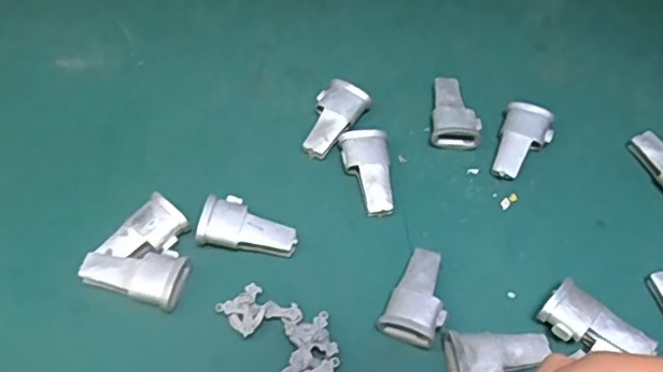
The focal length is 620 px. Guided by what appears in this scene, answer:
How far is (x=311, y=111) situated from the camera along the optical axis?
0.48m

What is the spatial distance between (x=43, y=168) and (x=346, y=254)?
0.728ft

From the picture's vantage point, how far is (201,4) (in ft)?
1.77

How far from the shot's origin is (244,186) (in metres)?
0.44

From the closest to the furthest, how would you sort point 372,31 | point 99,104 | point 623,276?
point 623,276, point 99,104, point 372,31

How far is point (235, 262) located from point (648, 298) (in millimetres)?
271

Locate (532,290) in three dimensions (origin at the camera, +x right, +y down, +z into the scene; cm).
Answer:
(13.3, 6.9, 41.2)

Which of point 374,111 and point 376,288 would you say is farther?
point 374,111

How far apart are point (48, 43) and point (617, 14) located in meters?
0.49

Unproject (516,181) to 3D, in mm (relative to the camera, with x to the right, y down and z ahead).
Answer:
(133, -3, 451)

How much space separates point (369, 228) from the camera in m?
0.43

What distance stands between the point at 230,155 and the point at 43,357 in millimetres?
181

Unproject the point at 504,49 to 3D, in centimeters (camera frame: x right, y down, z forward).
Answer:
(14.6, -11.5, 52.9)

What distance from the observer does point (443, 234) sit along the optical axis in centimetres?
42.9

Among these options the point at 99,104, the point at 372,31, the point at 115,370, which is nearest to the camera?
the point at 115,370

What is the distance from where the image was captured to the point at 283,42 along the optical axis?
0.52m

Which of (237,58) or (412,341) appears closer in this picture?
(412,341)

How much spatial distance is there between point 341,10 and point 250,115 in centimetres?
14.0

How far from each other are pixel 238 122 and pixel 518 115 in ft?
0.70

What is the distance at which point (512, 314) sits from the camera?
402 millimetres

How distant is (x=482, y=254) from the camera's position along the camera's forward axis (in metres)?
0.42

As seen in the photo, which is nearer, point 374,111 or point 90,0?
point 374,111

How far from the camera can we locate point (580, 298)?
1.272 feet
